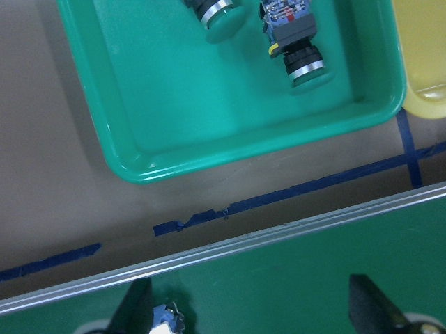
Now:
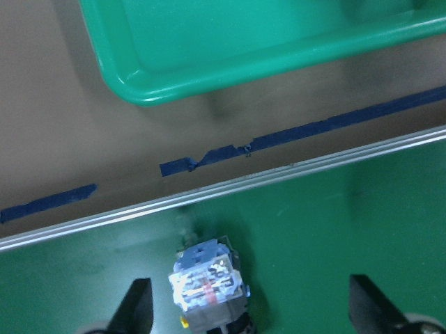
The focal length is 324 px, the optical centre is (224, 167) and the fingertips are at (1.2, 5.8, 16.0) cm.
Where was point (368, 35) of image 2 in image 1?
[320, 126]
